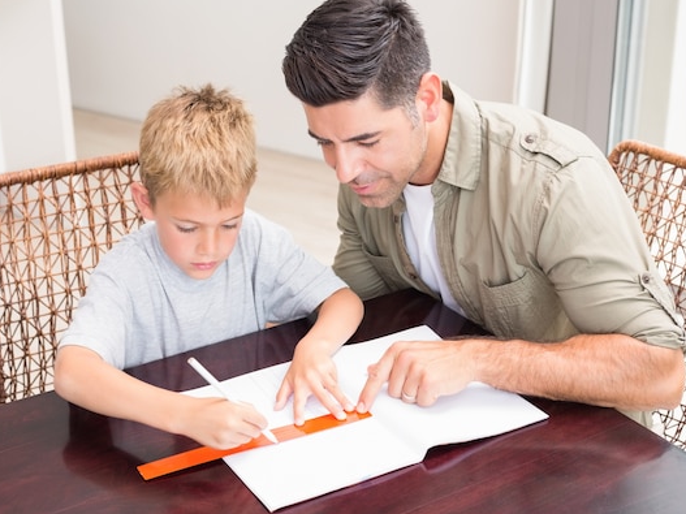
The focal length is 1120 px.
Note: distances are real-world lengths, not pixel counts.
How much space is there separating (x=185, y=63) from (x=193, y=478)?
10.8 feet

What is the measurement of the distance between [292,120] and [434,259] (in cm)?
248

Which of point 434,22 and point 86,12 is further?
point 86,12

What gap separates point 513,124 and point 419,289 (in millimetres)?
297

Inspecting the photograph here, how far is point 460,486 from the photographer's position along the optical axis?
4.05 ft

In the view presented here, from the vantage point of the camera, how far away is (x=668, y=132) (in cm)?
320

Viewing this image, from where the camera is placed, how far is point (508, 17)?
340 cm

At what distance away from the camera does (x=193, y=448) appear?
1.30m

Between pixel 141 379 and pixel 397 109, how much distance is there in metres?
0.51

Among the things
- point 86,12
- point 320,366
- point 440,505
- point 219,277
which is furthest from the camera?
point 86,12

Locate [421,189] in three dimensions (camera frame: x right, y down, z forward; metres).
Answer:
(0.12, -0.10, 1.72)

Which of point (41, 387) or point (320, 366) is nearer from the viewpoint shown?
point (320, 366)

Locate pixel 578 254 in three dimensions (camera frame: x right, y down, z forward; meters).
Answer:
(0.32, 0.00, 1.50)

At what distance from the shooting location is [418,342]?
1.45 m

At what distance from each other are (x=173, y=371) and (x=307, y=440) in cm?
25

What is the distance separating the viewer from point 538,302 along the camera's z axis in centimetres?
166

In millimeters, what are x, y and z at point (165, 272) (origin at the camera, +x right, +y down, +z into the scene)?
(-254, 22, 1615)

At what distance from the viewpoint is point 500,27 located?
3.44 m

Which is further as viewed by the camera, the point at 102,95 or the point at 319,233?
the point at 102,95

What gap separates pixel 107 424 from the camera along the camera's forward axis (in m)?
1.36

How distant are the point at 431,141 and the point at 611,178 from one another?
0.27m

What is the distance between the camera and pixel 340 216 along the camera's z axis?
190cm

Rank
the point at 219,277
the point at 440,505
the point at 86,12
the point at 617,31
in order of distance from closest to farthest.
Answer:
the point at 440,505 → the point at 219,277 → the point at 617,31 → the point at 86,12
